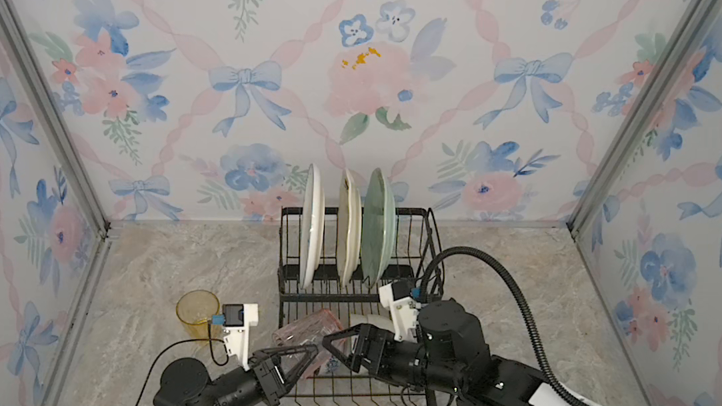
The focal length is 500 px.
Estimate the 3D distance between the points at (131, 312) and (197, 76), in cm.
50.4
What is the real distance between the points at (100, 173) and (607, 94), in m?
1.099
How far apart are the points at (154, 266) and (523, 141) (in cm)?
87.3
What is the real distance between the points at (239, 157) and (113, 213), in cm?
36.9
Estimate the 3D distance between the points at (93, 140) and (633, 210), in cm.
117.4
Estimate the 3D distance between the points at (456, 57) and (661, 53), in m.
0.380
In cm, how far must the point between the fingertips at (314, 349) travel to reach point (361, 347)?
8.9
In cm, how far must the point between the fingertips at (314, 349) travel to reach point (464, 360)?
22.4
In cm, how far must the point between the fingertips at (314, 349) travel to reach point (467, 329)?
23.5
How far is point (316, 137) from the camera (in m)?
1.082
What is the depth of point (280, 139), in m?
1.083
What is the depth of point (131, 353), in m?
1.000
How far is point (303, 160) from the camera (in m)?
1.125
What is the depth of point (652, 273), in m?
1.008
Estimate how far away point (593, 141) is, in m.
1.090
